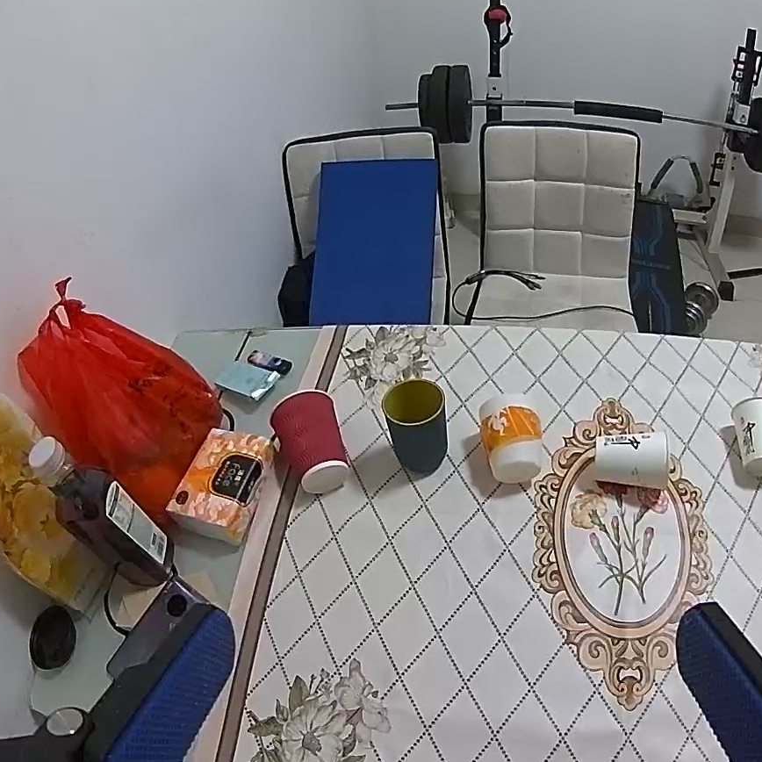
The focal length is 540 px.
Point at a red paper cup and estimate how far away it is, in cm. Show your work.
Position in the image: (310, 441)
Edges: (296, 393), (324, 493)
Apparent size = sqrt((324 - 296)^2 + (493 - 393)^2) = 104 px
Actual size: about 13.5 cm
Depth = focal length * actual size / apparent size = 540 * 13.5 / 104 = 70.1 cm
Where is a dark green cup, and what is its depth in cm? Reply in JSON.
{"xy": [415, 427], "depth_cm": 61.0}
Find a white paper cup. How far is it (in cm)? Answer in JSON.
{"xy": [755, 436], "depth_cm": 63.0}
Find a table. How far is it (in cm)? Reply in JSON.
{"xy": [450, 599], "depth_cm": 58.6}
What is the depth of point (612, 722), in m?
0.49
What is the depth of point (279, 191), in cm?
125.3
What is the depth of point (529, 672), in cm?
52.8
